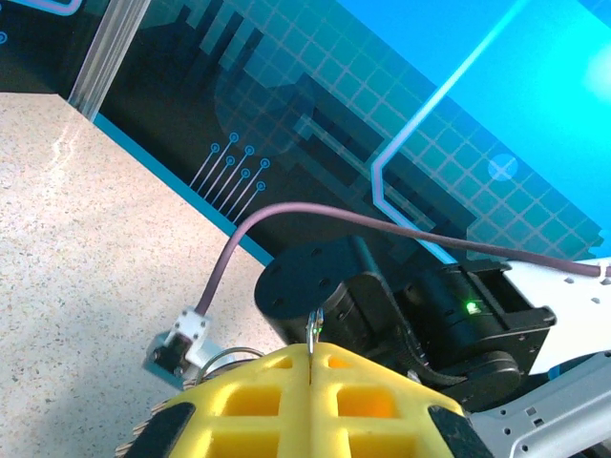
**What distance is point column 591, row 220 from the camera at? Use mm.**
579 mm

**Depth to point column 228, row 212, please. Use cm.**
72.3 cm

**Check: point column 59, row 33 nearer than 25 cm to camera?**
no

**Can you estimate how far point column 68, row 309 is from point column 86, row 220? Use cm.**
14.5 cm

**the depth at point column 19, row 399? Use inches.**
11.5 in

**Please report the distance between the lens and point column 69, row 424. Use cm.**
30.2 cm

